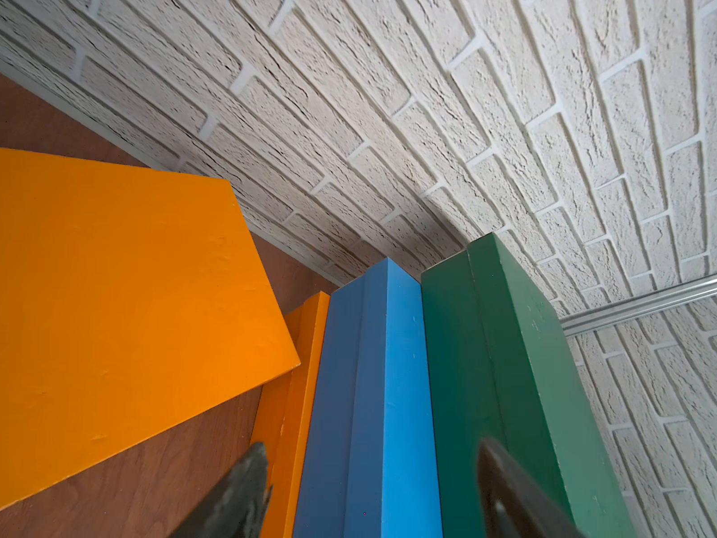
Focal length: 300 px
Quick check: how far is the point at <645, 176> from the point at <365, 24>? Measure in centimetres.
roughly 48.8 cm

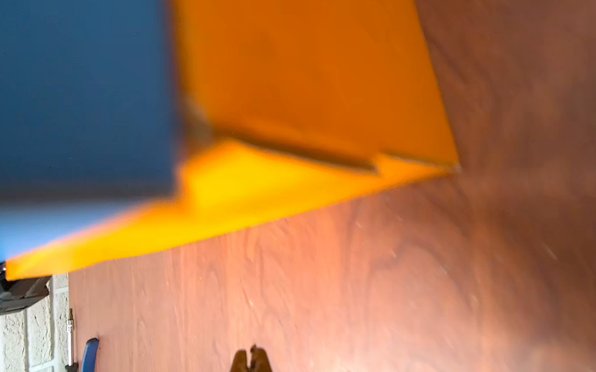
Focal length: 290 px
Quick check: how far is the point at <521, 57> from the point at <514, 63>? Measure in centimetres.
roughly 0.2 cm

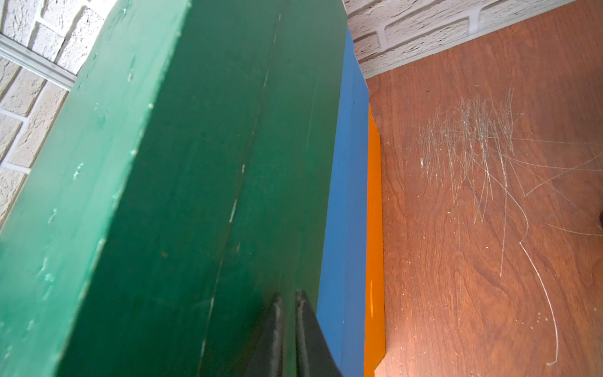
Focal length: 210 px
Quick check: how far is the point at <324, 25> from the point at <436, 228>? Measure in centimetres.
roughly 28.6 cm

